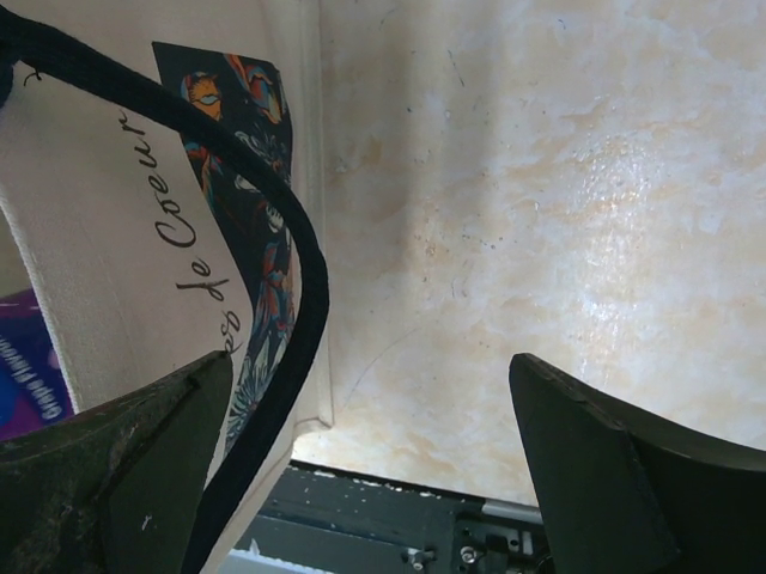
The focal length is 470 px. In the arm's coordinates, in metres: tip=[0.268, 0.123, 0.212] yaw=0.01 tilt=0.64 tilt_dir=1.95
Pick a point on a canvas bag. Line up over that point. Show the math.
Canvas bag: at (132, 316)
Where the gripper would land: (447, 243)
Gap right in the image ~ -0.069 m
Gap up in the image ~ 0.014 m (as if seen from straight overhead; perspective puts the point's pixel below the landing spot)
Image right, in the arm's axes = (cos(yaw), sin(yaw)) = (cos(0.01), sin(0.01)) = (1.000, 0.010)
Image up, in the arm's axes = (-sin(yaw), cos(yaw)) = (-0.010, 1.000)
Move = gap right * image right + gap up * image up = -0.069 * (1.000, 0.010) + 0.014 * (-0.010, 1.000) = (-0.069, 0.013) m
New position = tip + move = (0.268, 0.123) + (-0.069, 0.013) = (0.199, 0.136) m
Length of the move = sqrt((-0.069)**2 + 0.013**2) = 0.070 m
Lined up before the move (within 0.02 m)? 0.070 >= 0.02, so no
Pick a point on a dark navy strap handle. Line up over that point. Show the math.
Dark navy strap handle: at (60, 56)
Where the gripper would land: (447, 243)
Gap right in the image ~ -0.071 m
Gap up in the image ~ 0.084 m
Image right, in the arm's axes = (cos(yaw), sin(yaw)) = (cos(0.01), sin(0.01)) = (1.000, 0.010)
Image up, in the arm's axes = (-sin(yaw), cos(yaw)) = (-0.010, 1.000)
Move = gap right * image right + gap up * image up = -0.071 * (1.000, 0.010) + 0.084 * (-0.010, 1.000) = (-0.072, 0.083) m
New position = tip + move = (0.268, 0.123) + (-0.072, 0.083) = (0.196, 0.206) m
Length of the move = sqrt((-0.072)**2 + 0.083**2) = 0.110 m
Lined up before the move (within 0.02 m)? 0.110 >= 0.02, so no
